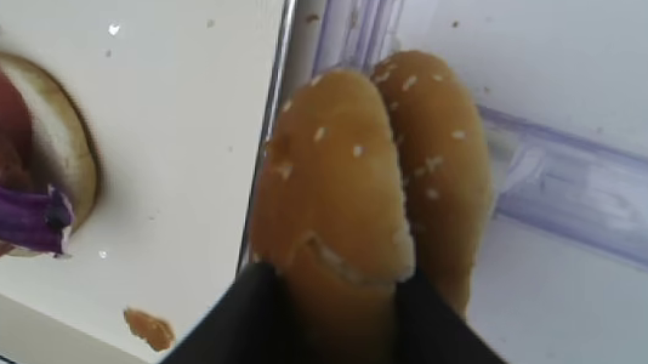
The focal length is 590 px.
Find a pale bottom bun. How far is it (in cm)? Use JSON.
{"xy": [62, 157], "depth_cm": 23.4}
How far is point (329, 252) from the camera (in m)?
0.10
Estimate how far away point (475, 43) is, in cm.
18.5
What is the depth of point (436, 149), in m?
0.13
